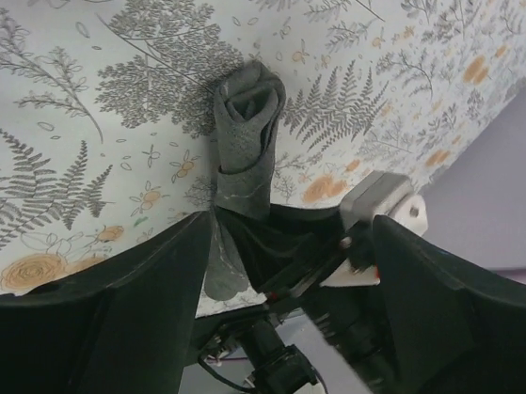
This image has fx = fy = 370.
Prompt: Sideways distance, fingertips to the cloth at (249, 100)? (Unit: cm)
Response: 3.0 centimetres left

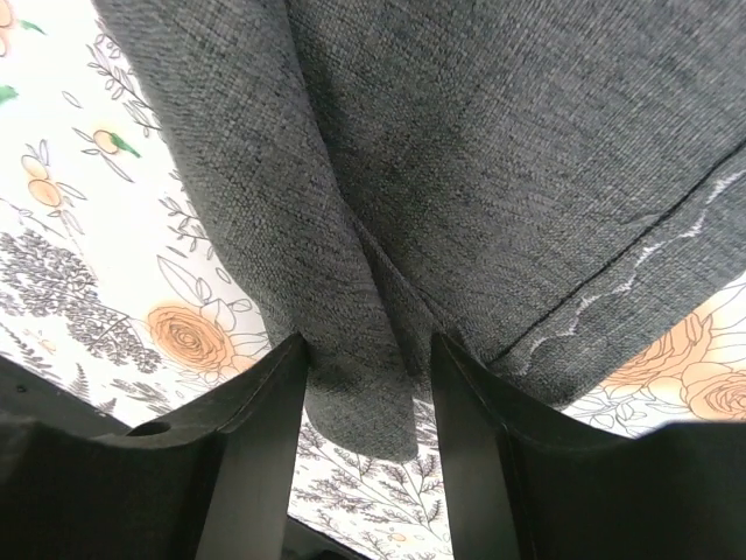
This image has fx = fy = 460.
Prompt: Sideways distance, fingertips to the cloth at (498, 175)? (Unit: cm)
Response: 3.5 centimetres right

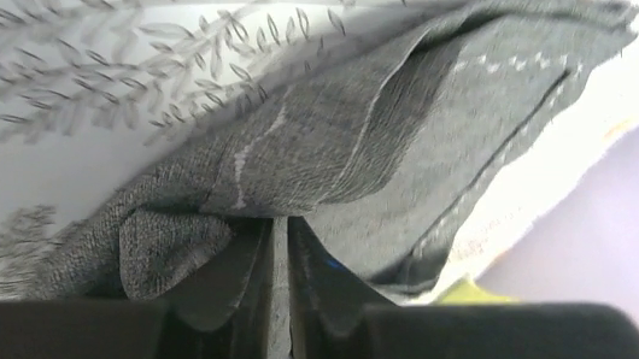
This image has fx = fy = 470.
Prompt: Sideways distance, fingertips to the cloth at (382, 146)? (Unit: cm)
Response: 3.1 centimetres right

